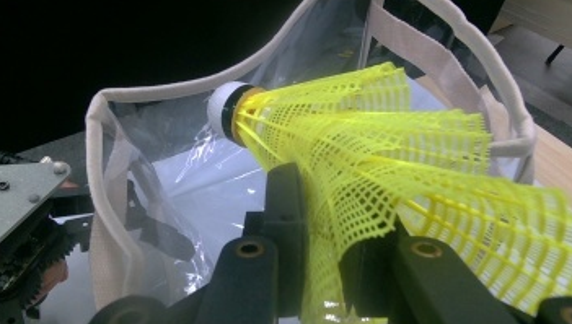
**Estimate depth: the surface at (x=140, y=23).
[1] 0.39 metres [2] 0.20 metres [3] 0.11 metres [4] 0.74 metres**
4

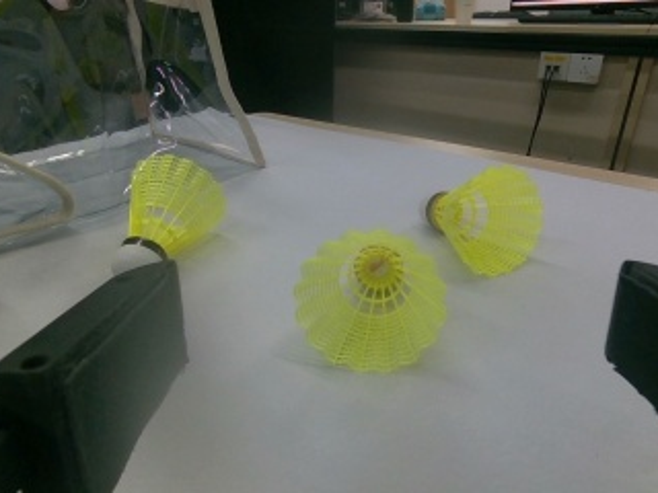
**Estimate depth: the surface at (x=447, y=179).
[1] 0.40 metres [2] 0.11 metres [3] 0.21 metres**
1

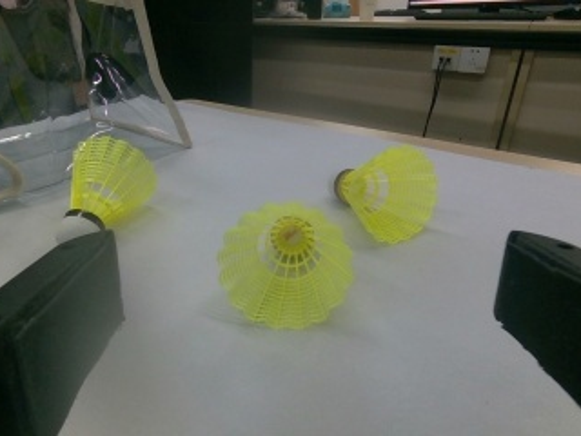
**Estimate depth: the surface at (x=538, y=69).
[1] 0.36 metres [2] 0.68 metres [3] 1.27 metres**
3

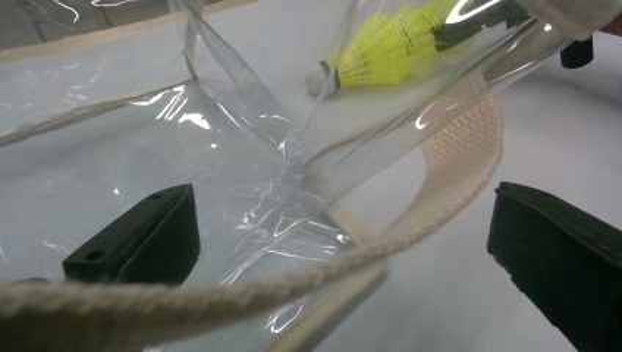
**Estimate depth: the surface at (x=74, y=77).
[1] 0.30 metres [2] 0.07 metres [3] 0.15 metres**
1

